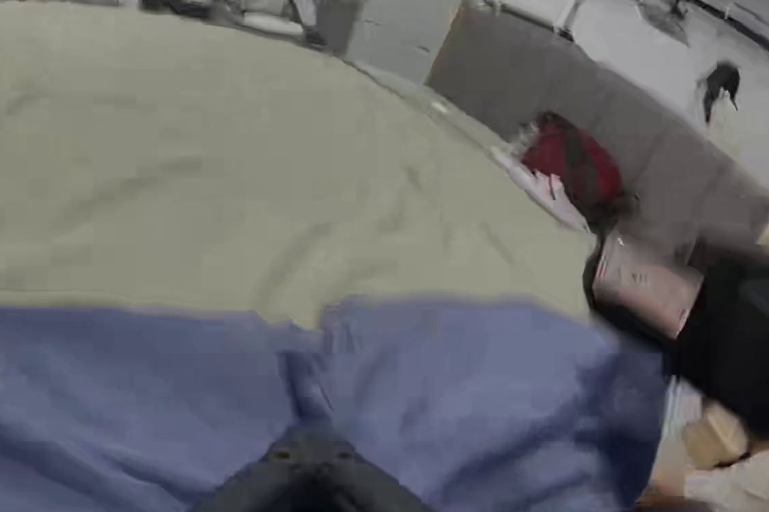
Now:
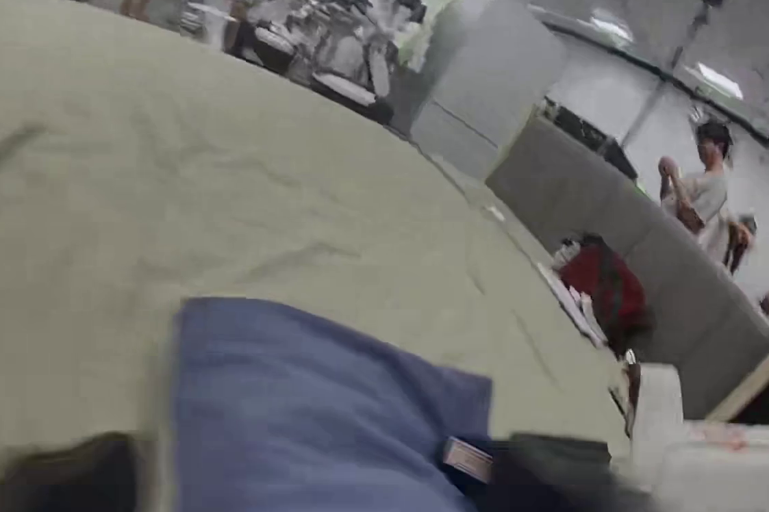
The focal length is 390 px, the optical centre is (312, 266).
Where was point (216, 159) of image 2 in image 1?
[53, 104]
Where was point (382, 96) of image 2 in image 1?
[310, 25]
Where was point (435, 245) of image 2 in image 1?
[351, 143]
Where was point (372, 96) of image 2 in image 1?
[300, 27]
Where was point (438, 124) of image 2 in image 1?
[371, 39]
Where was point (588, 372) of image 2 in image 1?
[565, 262]
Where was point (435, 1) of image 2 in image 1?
out of view
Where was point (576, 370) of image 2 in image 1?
[550, 259]
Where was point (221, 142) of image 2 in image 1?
[67, 87]
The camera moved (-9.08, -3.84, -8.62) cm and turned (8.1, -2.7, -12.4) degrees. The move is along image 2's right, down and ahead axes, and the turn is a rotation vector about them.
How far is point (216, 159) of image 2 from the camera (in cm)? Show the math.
Same point in image 1: (53, 104)
Lens distortion: too large to triangulate
Depth by eye ≈ 41.9 cm
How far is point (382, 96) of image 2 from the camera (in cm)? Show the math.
Same point in image 1: (310, 25)
Lens distortion: too large to triangulate
Depth by eye ≈ 304.3 cm
